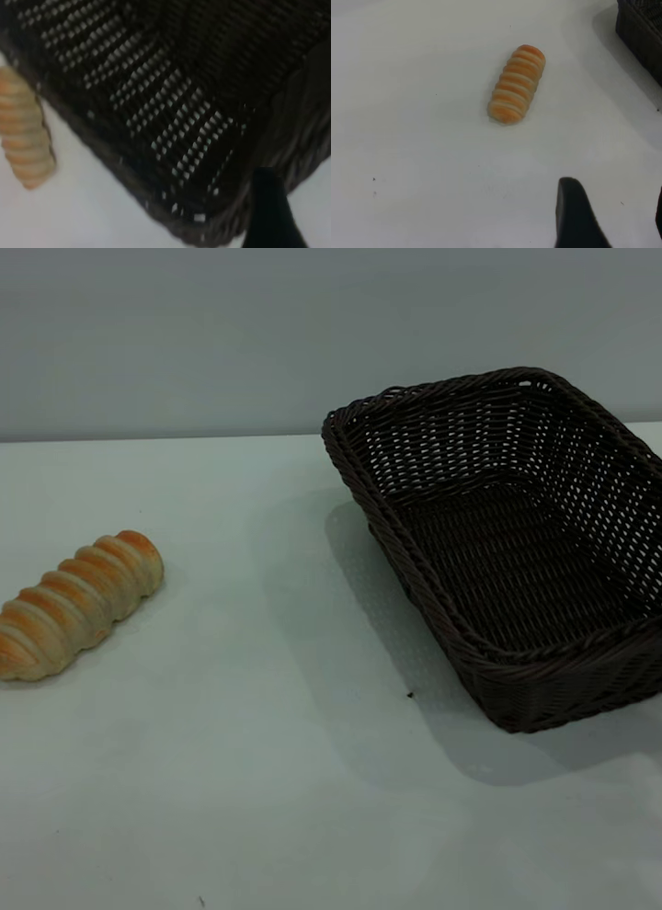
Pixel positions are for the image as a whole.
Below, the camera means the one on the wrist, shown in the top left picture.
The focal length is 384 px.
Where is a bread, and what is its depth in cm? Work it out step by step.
Location: (19, 128)
Edge pixels: (2, 67), (40, 184)
Size in pixels = sqrt((40 - 2)^2 + (184 - 67)^2) = 123 px
Actual size: about 14.7 cm
Distance from the camera = focal length * actual size / size in pixels = 384 * 14.7 / 123 = 45.9 cm
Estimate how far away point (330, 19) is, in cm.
22.5
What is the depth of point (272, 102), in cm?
25.6
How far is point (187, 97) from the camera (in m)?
0.276
